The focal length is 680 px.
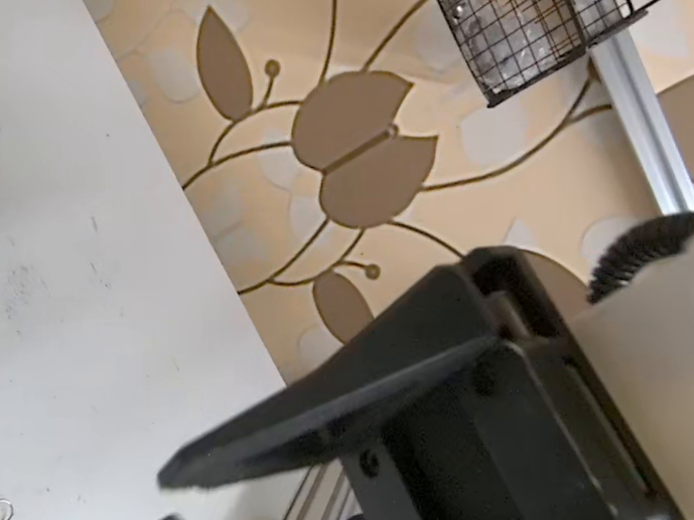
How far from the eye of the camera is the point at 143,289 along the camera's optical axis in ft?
1.899

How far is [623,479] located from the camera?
0.146 m

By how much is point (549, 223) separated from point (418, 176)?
135 millimetres

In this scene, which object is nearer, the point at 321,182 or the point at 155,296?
the point at 155,296

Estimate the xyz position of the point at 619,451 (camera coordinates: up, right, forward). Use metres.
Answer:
(-0.038, 0.056, 0.150)

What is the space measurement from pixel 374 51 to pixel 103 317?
37.8 centimetres

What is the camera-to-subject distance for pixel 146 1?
75.4 centimetres

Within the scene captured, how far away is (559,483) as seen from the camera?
0.485ft

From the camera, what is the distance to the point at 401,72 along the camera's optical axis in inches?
28.28

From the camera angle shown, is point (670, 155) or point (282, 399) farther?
point (670, 155)

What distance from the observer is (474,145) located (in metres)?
0.718

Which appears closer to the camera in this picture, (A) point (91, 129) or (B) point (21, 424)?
(B) point (21, 424)

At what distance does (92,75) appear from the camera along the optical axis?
2.124ft

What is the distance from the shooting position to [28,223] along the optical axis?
0.484m

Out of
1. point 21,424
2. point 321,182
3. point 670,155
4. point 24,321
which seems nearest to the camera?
point 21,424

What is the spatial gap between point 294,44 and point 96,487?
1.565ft

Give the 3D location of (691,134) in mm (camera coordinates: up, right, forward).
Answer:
(98, 295, 674)

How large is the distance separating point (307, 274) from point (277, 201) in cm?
8.5

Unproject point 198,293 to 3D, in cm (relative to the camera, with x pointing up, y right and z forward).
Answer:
(-3.2, -15.1, 65.9)

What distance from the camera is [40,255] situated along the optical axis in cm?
48.4

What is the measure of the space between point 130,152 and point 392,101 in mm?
270

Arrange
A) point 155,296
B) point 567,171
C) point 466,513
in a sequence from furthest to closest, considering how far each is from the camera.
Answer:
1. point 567,171
2. point 155,296
3. point 466,513

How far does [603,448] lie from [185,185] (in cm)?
69.9
